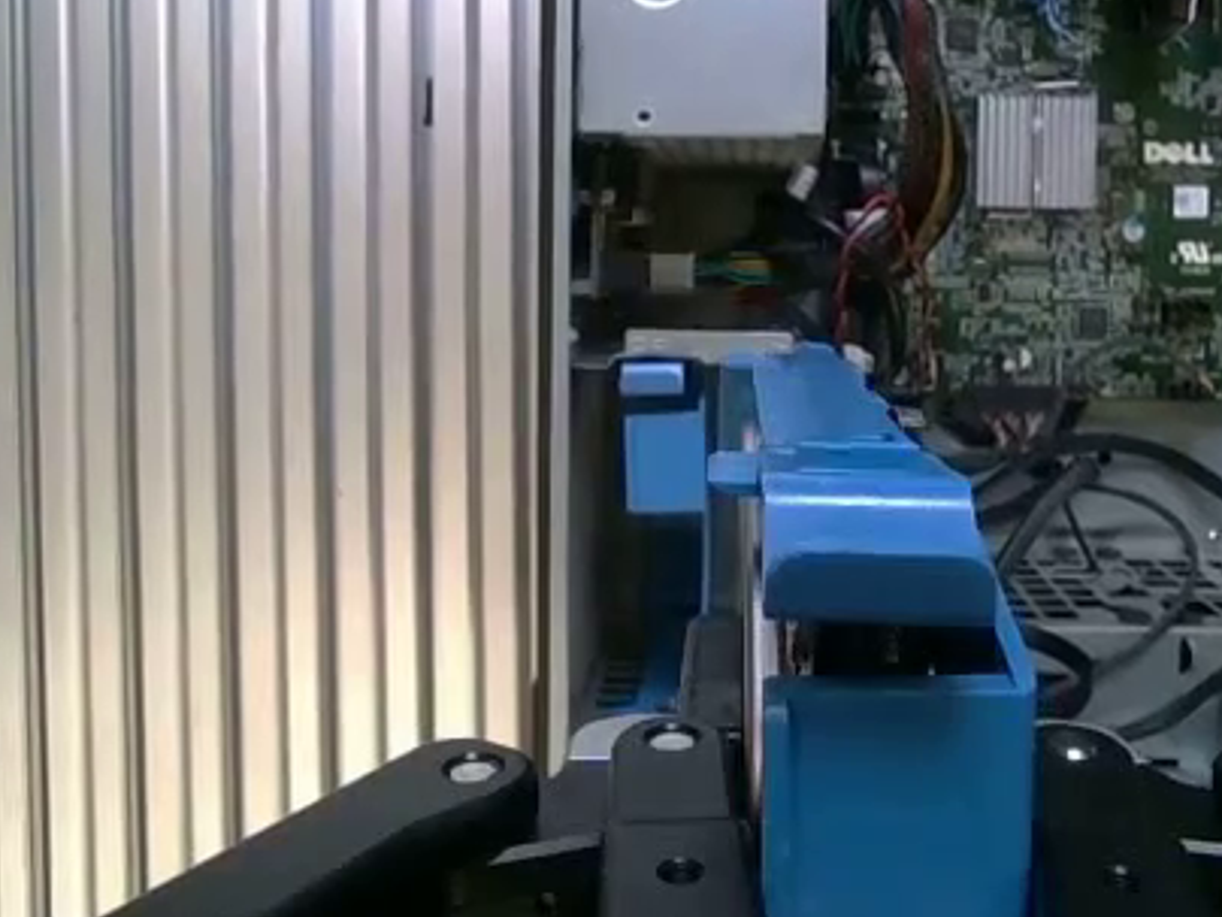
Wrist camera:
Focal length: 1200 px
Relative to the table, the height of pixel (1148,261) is 2.6 cm.
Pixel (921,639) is 37.2 cm above the table.
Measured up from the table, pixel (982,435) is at 2.6 cm.
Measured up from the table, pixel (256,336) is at 0.0 cm.
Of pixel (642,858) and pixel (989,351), pixel (989,351) is lower.
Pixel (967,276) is 2.6 cm above the table.
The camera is 47.4 cm above the table.
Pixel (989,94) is 3.1 cm above the table.
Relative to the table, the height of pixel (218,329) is 0.0 cm.
